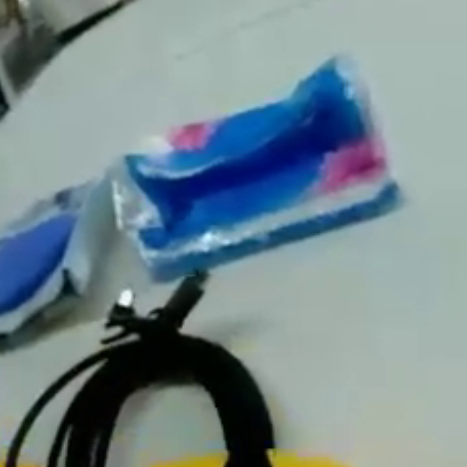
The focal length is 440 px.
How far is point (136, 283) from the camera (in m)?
0.22
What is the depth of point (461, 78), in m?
0.19
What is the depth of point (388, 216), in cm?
16.3
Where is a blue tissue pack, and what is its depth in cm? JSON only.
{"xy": [285, 171], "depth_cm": 19.8}
